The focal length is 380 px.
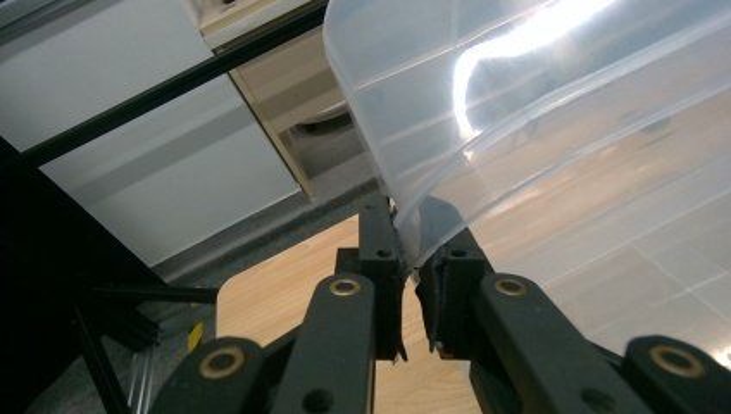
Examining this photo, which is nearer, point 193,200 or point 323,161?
point 193,200

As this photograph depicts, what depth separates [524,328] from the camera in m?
0.063

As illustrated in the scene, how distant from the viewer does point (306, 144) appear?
1.919 metres

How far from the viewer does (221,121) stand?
1279mm

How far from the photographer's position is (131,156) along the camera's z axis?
1.248 meters

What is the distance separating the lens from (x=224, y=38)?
3.764 ft

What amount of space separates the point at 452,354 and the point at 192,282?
1.579m

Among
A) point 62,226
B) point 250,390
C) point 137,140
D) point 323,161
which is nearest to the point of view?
point 250,390

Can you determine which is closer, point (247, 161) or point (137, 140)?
point (137, 140)

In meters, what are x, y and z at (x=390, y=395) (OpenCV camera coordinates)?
(0.020, 0.159, 0.313)

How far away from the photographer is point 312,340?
2.36 inches

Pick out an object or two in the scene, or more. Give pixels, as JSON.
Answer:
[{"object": "clear lid", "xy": [535, 130]}]

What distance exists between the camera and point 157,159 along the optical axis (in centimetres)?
127.8

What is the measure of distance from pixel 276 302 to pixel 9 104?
1.190 meters

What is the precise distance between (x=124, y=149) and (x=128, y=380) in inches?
30.13

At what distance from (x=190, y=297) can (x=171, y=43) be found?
81.7 cm

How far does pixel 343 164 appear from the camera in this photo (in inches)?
65.77

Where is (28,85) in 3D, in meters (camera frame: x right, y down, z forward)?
(-0.959, -0.344, 1.056)
